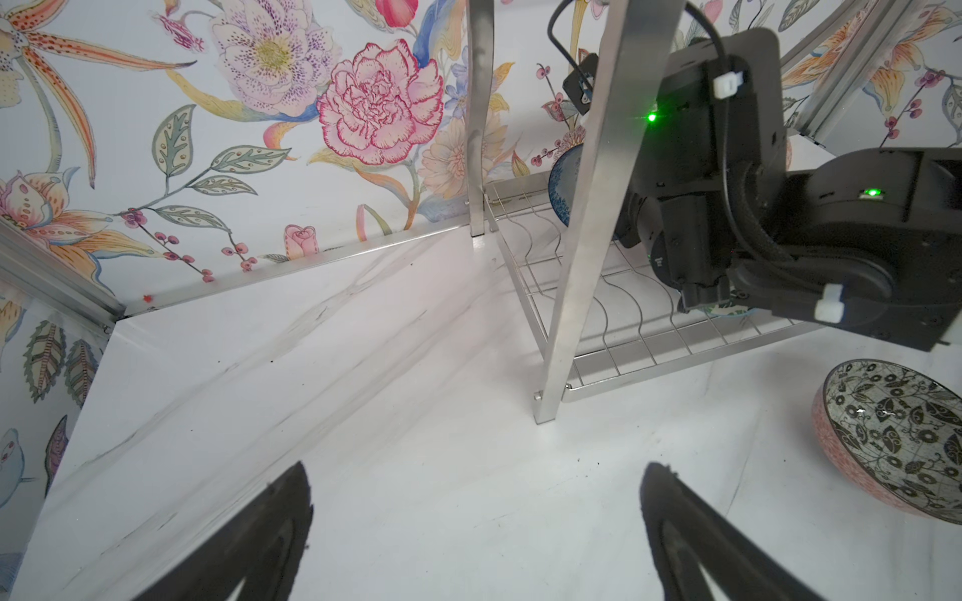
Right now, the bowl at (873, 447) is four hundred seventeen millimetres from the gripper tips.
